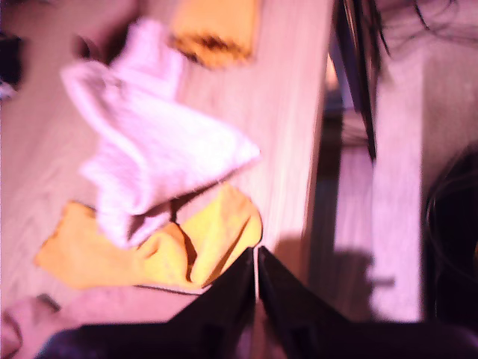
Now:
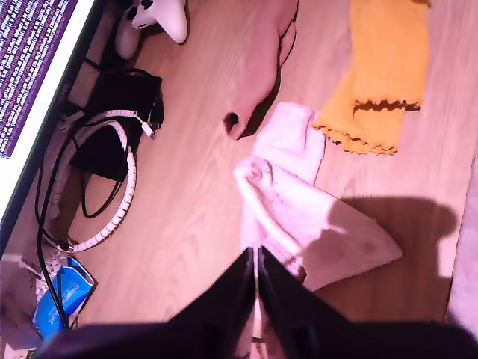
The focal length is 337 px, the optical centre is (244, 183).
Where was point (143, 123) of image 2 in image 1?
out of view
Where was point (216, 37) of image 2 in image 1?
out of view
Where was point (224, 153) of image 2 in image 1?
hidden
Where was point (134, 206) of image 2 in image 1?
out of view
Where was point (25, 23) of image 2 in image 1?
out of view
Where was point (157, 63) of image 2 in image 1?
[17, 26]
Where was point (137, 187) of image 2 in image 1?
out of view
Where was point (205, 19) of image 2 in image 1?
out of view
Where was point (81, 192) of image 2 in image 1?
out of view
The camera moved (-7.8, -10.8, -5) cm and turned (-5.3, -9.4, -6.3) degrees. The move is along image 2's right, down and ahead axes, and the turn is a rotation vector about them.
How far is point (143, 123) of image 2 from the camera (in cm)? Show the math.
Same point in image 1: out of view, so can't triangulate
Depth by eye ≈ 52.6 cm
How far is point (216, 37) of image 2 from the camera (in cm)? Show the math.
Same point in image 1: out of view, so can't triangulate
Depth by eye ≈ 51.0 cm
